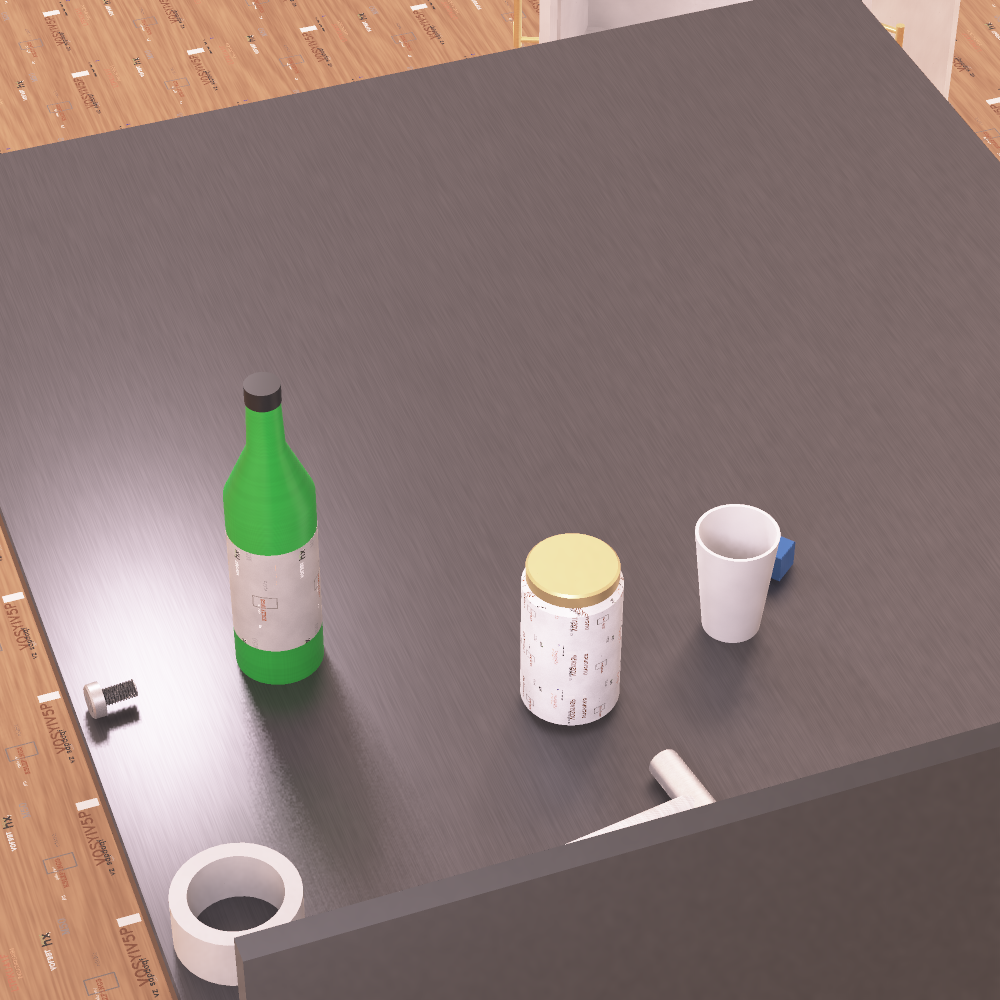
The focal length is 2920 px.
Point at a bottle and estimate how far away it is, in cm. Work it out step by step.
Location: (272, 547)
Edges: (226, 531), (317, 525)
Apparent size = √((317 - 226)² + (531 - 525)²) = 91 px
Actual size ≈ 7.5 cm
Distance = focal length · actual size / apparent size = 2920 · 7.5 / 91 = 240.7 cm
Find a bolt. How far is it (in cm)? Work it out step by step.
Location: (107, 696)
Edges: (86, 703), (135, 686)
Apparent size = √((135 - 86)² + (703 - 686)²) = 52 px
Actual size ≈ 4.5 cm
Distance = focal length · actual size / apparent size = 2920 · 4.5 / 52 = 252.7 cm
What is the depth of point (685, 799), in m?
2.355
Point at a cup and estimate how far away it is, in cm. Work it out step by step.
Location: (734, 569)
Edges: (737, 504), (737, 642)
Apparent size = 642 - 504 = 138 px
Actual size ≈ 12.1 cm
Distance = focal length · actual size / apparent size = 2920 · 12.1 / 138 = 256.0 cm
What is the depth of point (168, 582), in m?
2.579
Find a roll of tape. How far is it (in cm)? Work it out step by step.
Location: (224, 882)
Edges: (178, 957), (279, 854)
Apparent size = √((279 - 178)² + (957 - 854)²) = 144 px
Actual size ≈ 11.1 cm
Distance = focal length · actual size / apparent size = 2920 · 11.1 / 144 = 225.1 cm
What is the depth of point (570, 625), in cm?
236.5
